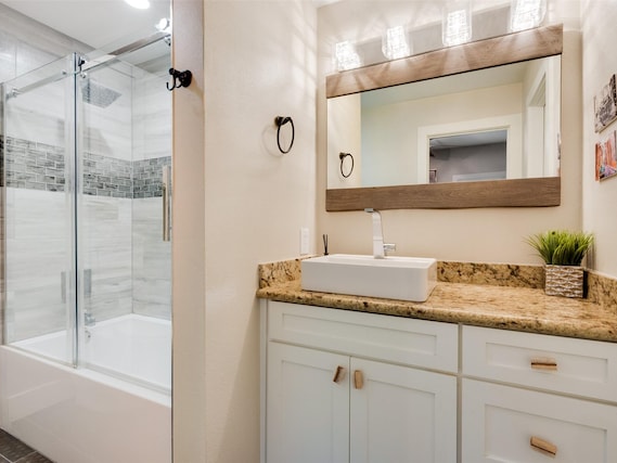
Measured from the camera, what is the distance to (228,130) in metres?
1.24

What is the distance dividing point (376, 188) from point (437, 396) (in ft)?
3.43

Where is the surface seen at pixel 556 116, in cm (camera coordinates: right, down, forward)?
(108, -50, 137)

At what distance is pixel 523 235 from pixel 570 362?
711 mm

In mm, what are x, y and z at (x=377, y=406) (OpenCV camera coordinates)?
(248, 620, 1149)

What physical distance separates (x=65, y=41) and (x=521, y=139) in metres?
2.90

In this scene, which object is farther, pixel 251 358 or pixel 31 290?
pixel 31 290

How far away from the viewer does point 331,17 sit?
1.87 metres

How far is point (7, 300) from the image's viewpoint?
2027 mm

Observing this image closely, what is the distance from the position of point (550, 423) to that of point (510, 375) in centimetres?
15

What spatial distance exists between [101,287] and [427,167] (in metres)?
2.24

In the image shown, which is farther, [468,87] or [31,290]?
[31,290]

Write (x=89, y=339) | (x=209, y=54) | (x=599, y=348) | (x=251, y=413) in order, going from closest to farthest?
1. (x=599, y=348)
2. (x=209, y=54)
3. (x=251, y=413)
4. (x=89, y=339)

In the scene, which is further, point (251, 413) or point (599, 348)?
point (251, 413)

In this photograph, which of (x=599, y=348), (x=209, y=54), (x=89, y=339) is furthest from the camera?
(x=89, y=339)

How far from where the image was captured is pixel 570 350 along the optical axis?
0.88 meters

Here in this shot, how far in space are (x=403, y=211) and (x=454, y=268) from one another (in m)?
0.38

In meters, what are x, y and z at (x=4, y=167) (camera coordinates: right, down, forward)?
(-1.81, -0.38, 2.02)

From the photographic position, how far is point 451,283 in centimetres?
154

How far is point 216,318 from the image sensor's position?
47.2 inches

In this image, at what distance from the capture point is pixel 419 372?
108 centimetres

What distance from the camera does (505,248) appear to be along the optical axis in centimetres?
148

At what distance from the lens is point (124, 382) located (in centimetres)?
150
